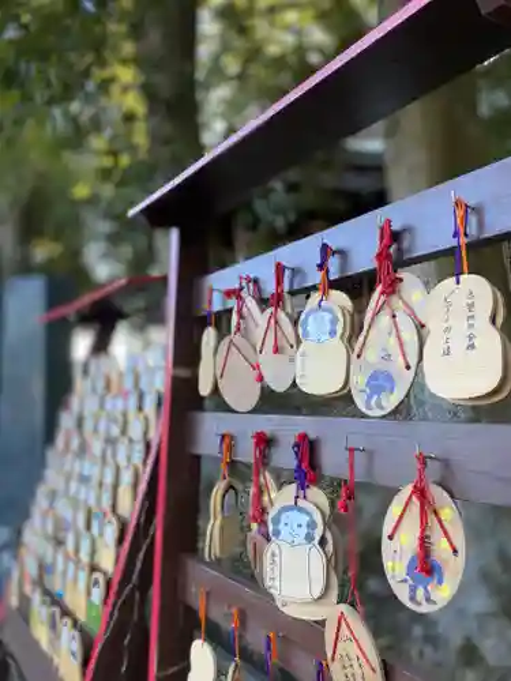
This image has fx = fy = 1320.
**Question:** What's the plaque with monkey painting at pixel [295, 553]'s width?
**Answer:** 0.06 m.

**Question:** More than 0.04 m wide: is that true of the hanging votive tablet at pixel [423, 548]? True or false?
**Answer:** True.

**Question:** Check the length of the plaque with monkey painting at pixel [295, 553].
**Answer:** 0.11 m.

**Question:** What is the longest measurement of the red cord at pixel [350, 529]?
**Answer:** 0.17 m.

**Question:** How long does the hanging votive tablet at pixel [423, 548] measure from end to end?
**Answer:** 0.12 m.

**Question:** how far away is the plaque with monkey painting at pixel [295, 553] from the camera in this shot
**Answer:** 1.41 m.

